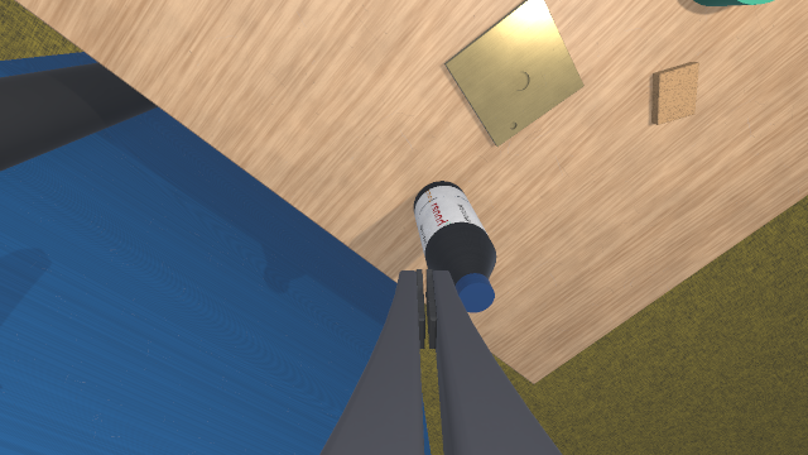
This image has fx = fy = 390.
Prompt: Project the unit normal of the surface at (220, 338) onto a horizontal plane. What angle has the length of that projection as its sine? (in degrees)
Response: 90

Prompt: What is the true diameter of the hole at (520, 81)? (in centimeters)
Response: 1.9

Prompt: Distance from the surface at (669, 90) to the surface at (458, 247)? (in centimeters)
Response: 29.2

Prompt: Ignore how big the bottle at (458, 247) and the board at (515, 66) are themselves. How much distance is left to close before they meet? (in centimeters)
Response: 6.2

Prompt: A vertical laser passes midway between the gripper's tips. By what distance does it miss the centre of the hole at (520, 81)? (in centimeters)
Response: 13.9

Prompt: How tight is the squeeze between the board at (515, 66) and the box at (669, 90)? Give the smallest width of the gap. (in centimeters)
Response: 7.7

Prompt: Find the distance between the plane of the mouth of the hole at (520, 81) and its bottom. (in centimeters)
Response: 0.3

